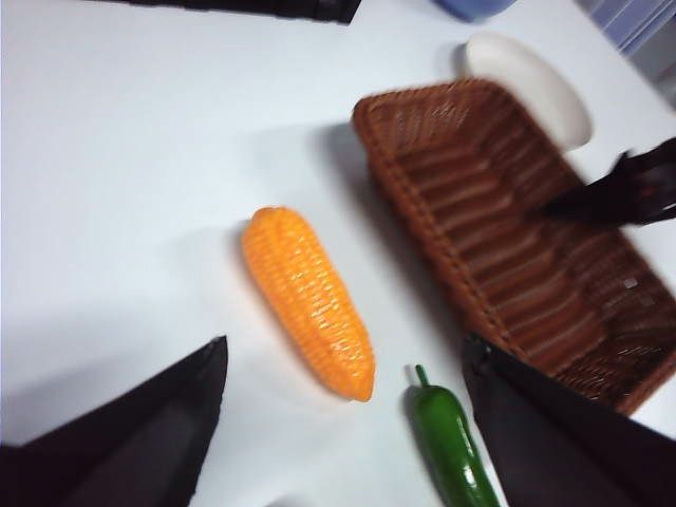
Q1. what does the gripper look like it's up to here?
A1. It looks like it's about to pick up one of the vegetables, possibly to put it in the basket.

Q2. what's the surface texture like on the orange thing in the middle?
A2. It's bumpy, with rows of small kernel-like bumps.

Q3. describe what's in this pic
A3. A wrist or gripper camera view of a white table with an orange corn cob, a green pepper-like item, a brown basket and a white dish, with dark gripper fingers at the bottom edge.

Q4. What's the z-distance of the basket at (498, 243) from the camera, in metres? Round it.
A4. That's 0.44 m.

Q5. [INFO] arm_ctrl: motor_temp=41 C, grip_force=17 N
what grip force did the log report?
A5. The log reported a grip force of 17 N.

